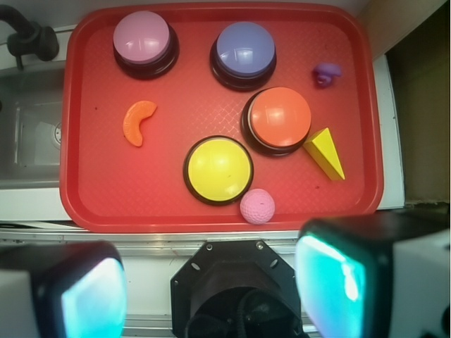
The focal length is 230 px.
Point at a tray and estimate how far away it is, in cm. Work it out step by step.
Location: (121, 188)
Endpoints: (63, 120), (377, 114)
Apparent size = sqrt((377 - 63)**2 + (120 - 114)**2) = 314 px
Physical size ~ 41.6 cm
Depth = focal length * physical size / apparent size = 230 * 41.6 / 314 = 30.5 cm
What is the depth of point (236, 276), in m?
0.228
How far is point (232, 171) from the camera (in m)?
0.268
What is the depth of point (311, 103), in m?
0.311
